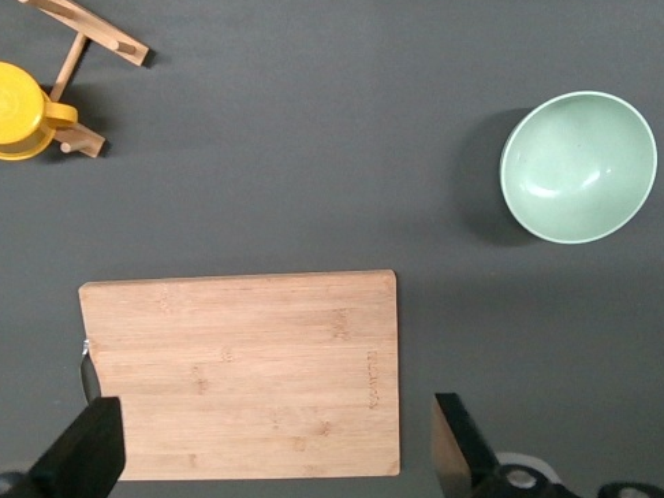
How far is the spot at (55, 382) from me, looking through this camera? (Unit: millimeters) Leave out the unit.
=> 593
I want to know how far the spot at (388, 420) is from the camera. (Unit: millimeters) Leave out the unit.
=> 588
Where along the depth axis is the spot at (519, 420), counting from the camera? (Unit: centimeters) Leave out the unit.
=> 59.9
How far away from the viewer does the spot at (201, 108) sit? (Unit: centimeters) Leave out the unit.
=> 51.1
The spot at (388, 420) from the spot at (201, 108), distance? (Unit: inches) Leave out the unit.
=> 15.1
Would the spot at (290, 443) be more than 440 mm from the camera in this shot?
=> Yes.
